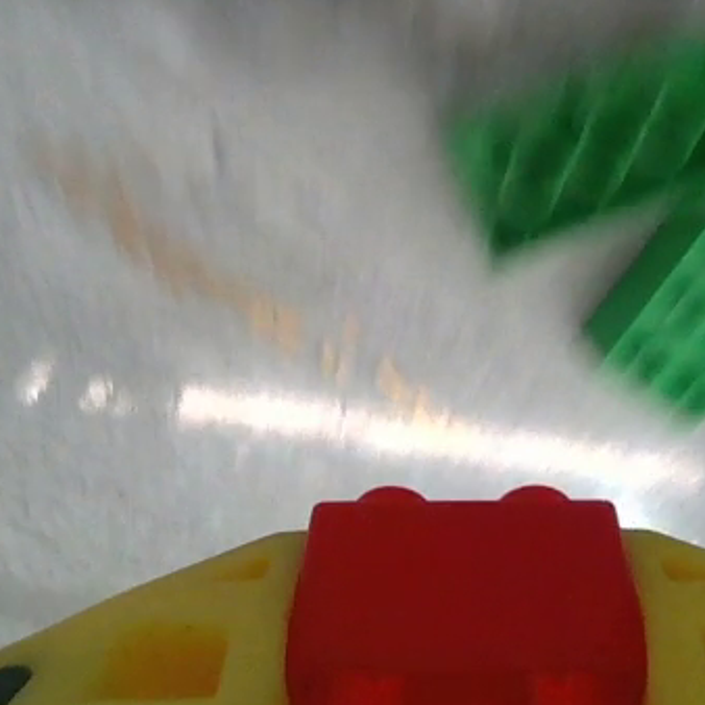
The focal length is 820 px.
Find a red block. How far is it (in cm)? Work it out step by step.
Location: (464, 608)
Edge pixels: (288, 629), (643, 629)
Span in the image = 643 - 288 = 355 px
True span: about 3.0 cm
Depth = focal length * true span / span in the image = 820 * 3.0 / 355 = 6.9 cm
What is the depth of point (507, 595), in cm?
6.5
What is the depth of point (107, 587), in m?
0.208
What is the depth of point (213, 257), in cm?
18.7
